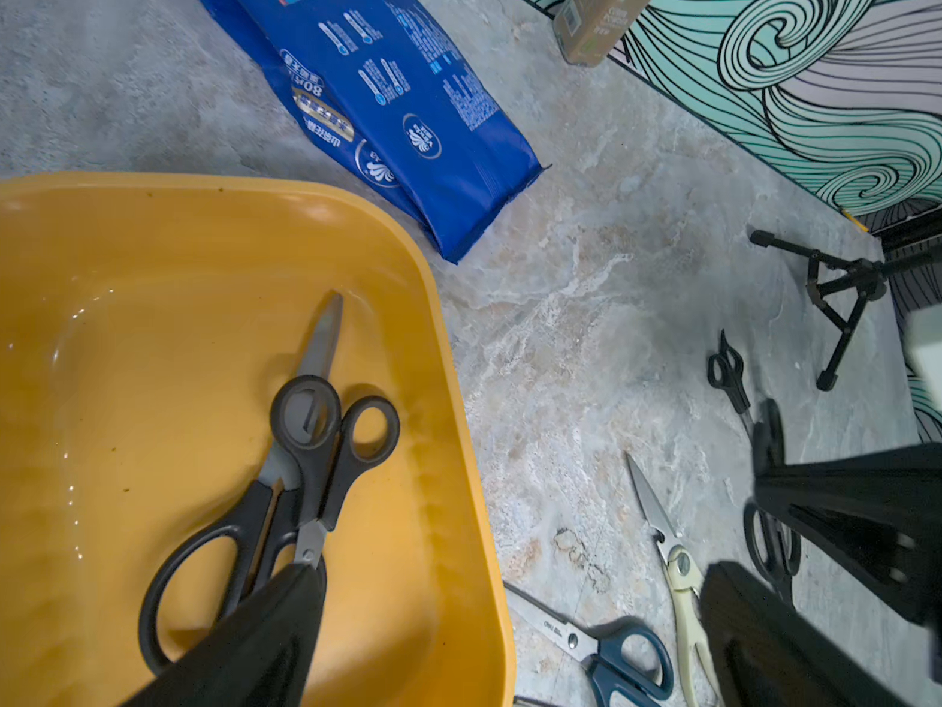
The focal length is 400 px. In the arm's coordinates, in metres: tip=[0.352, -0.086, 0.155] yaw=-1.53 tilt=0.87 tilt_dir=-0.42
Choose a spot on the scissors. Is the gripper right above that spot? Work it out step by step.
Scissors: at (612, 673)
Where the gripper would land: (384, 526)
Offset right in the picture ≈ 0.152 m
Offset up in the picture ≈ -0.090 m
Picture right, in the arm's axes = (cos(yaw), sin(yaw)) = (cos(-1.53), sin(-1.53)) = (0.041, -0.999)
Picture up, in the arm's axes = (-sin(yaw), cos(yaw)) = (0.999, 0.041)
Move = offset right * picture right + offset up * picture up = 0.152 * (0.041, -0.999) + (-0.090) * (0.999, 0.041) = (-0.084, -0.156) m
Target = tip + move = (0.352, -0.086) + (-0.084, -0.156) = (0.268, -0.242) m
Length of the move = sqrt((-0.084)^2 + (-0.156)^2) = 0.177 m
Lined up (within 0.02 m)? 0.177 >= 0.02, so no
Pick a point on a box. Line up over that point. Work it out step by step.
Box: at (597, 15)
Where the gripper would land: (384, 526)
Offset right in the picture ≈ 0.127 m
Offset up in the picture ≈ 0.364 m
Picture right, in the arm's axes = (cos(yaw), sin(yaw)) = (cos(-1.53), sin(-1.53)) = (0.041, -0.999)
Picture up, in the arm's axes = (-sin(yaw), cos(yaw)) = (0.999, 0.041)
Move = offset right * picture right + offset up * picture up = 0.127 * (0.041, -0.999) + 0.364 * (0.999, 0.041) = (0.369, -0.112) m
Target = tip + move = (0.352, -0.086) + (0.369, -0.112) = (0.721, -0.198) m
Length of the move = sqrt(0.369^2 + (-0.112)^2) = 0.386 m
Already lined up (within 0.02 m)? 0.386 >= 0.02, so no
